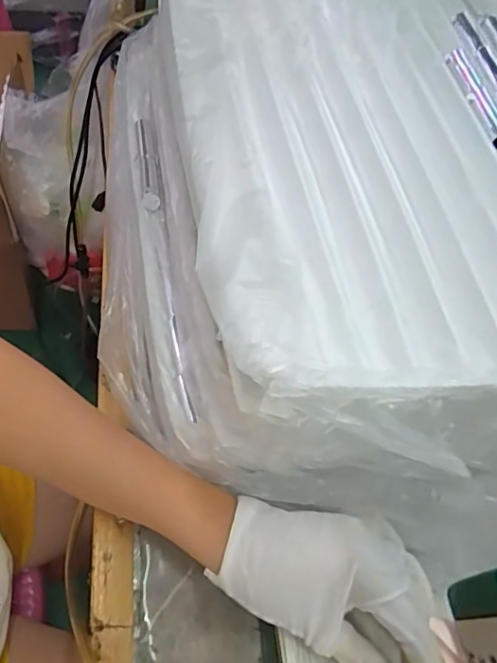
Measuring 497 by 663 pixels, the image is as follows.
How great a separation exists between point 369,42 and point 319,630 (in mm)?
442

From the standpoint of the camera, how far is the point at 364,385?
0.970 ft

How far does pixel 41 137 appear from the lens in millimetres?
823

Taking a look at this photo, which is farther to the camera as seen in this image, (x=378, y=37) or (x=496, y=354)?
(x=378, y=37)

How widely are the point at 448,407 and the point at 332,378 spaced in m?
0.073

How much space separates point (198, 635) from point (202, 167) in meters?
0.318

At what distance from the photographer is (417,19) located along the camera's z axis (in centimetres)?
51.5

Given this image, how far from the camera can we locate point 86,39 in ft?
2.422

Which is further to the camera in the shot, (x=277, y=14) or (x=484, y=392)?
(x=277, y=14)

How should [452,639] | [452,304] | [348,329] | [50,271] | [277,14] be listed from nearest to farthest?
[452,639] → [348,329] → [452,304] → [277,14] → [50,271]

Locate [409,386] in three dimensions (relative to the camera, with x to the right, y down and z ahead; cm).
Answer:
(7.8, 2.9, 30.5)

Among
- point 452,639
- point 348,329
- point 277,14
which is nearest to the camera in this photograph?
point 452,639

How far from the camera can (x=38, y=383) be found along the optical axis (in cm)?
36.7

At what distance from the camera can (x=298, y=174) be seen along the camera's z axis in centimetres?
37.8

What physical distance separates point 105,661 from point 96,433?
14.4 centimetres

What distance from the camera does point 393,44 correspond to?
0.488 meters

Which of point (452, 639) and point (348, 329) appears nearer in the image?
point (452, 639)

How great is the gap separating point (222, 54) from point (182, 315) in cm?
20.7

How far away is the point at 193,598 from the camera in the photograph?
1.283ft

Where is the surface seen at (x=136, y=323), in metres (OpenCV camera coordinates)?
(-0.094, -0.006, 0.435)

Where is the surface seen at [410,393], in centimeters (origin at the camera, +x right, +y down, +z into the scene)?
(7.9, 3.2, 30.5)

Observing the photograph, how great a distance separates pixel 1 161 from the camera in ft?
2.720

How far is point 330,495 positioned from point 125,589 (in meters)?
0.153
